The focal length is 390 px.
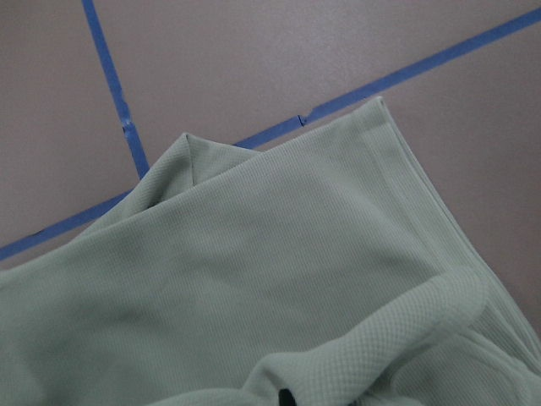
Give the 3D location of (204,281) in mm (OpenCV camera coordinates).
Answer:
(-46, 55, 268)

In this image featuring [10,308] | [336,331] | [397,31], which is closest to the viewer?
[336,331]

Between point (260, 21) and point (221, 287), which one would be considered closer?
point (221, 287)

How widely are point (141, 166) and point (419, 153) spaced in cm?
20.5

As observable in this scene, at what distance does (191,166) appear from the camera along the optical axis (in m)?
0.29

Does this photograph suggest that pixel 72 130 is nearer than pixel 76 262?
No

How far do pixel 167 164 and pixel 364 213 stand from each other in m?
0.15

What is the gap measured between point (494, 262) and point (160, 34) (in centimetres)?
31.0

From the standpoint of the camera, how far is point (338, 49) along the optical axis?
0.991 ft

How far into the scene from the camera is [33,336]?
10.43 inches

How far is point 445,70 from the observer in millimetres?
288

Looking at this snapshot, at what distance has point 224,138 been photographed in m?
0.30

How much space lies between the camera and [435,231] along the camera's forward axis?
257mm

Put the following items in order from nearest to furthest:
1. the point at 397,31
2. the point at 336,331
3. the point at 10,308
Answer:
the point at 336,331, the point at 10,308, the point at 397,31

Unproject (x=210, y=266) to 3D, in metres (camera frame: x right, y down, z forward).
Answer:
(-0.042, 0.044, 0.270)

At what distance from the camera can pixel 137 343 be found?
0.859ft

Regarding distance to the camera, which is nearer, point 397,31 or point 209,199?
point 209,199

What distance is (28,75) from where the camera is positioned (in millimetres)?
343

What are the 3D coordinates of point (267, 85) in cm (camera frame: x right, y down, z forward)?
(-0.3, -9.1, 30.4)

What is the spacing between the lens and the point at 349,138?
0.902 ft

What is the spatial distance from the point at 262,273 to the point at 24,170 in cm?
21.3

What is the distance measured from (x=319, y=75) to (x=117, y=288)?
0.21 meters

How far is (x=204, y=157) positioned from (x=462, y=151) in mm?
183
